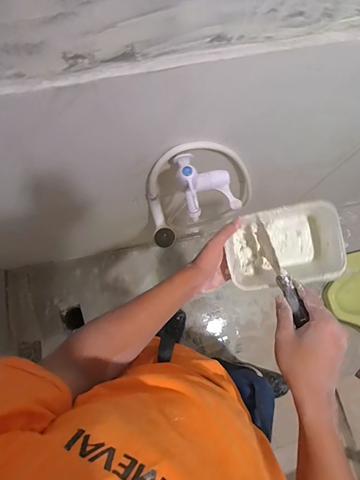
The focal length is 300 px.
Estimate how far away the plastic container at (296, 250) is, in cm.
49.4
